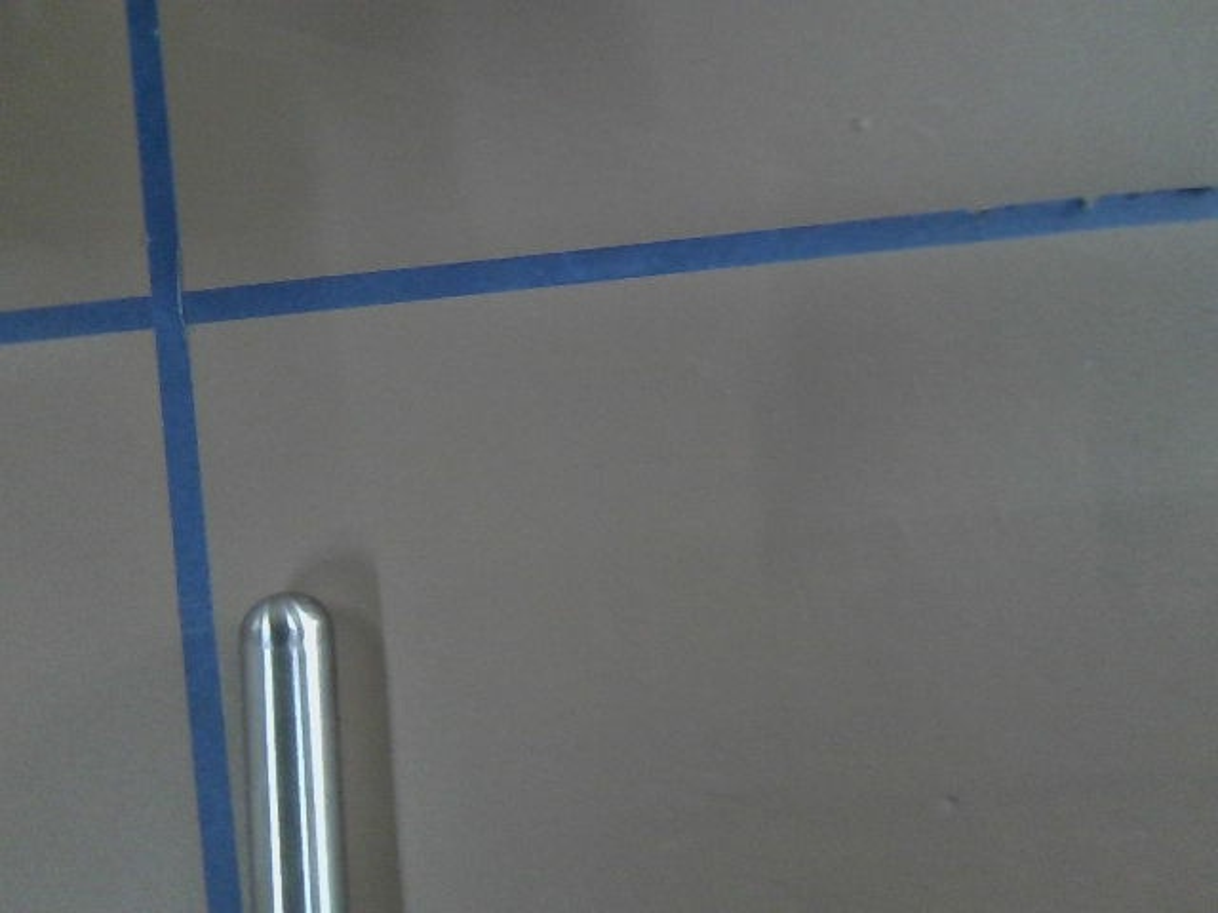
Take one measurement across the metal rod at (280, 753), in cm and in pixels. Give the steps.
Real span ≈ 2.3 cm
Edge pixels: (248, 755), (338, 752)
Span in pixels = √((338 - 248)² + (755 - 752)²) = 90 px
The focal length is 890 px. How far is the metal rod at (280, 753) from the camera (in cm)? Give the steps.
Distance from the camera = focal length × real span / span in pixels = 890 × 2.3 / 90 = 22.7 cm
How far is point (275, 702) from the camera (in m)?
0.230
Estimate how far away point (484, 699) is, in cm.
23.0
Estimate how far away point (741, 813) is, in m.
0.230
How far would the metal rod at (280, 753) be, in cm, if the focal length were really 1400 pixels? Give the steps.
Distance from the camera = focal length × real span / span in pixels = 1400 × 2.3 / 90 = 35.8 cm
